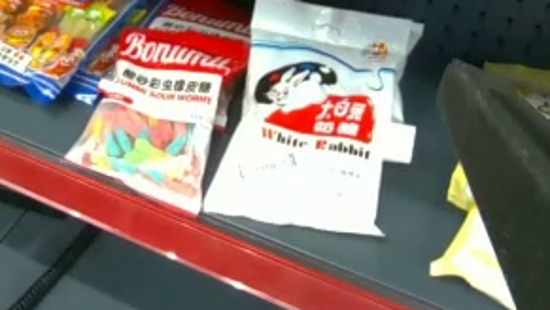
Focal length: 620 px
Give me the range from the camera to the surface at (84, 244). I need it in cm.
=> I'd say 91.8 cm.
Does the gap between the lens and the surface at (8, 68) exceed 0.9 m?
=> No.
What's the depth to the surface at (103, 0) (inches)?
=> It's 24.8 in away.
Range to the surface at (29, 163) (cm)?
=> That's 53.6 cm.
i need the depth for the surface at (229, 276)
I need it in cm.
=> Roughly 52.2 cm.
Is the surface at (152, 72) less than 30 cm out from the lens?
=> No.
